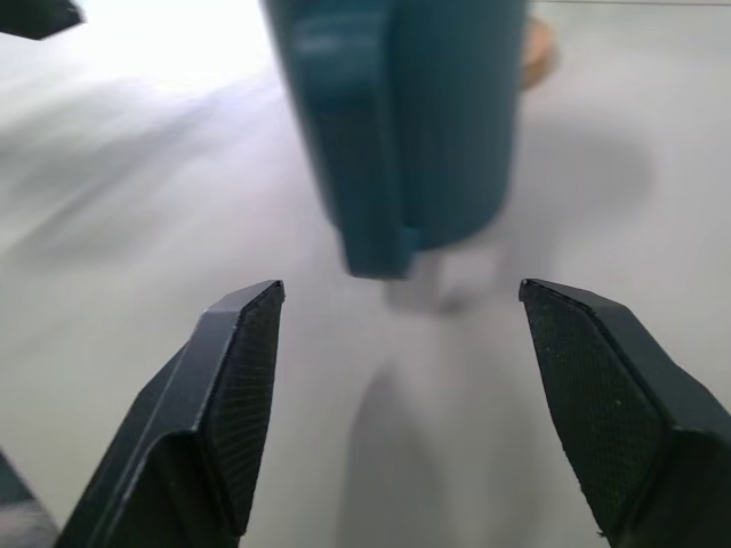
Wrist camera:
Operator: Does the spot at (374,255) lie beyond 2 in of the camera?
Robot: yes
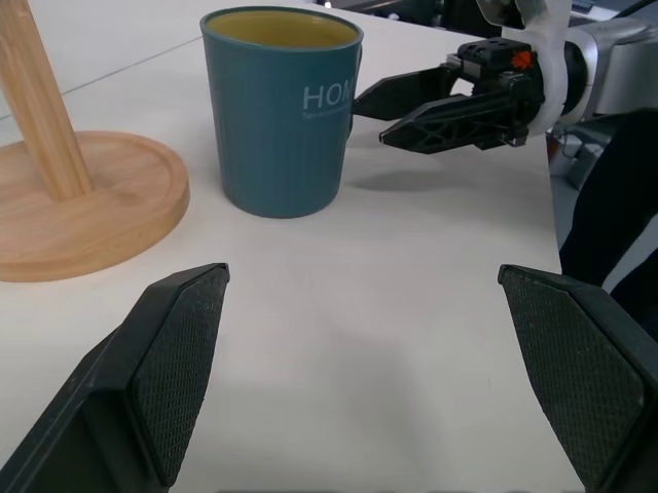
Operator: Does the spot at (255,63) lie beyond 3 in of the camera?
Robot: yes
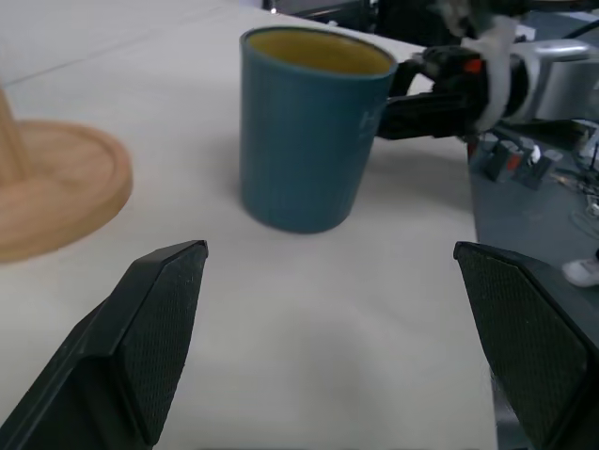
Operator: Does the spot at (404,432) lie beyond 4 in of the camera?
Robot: yes
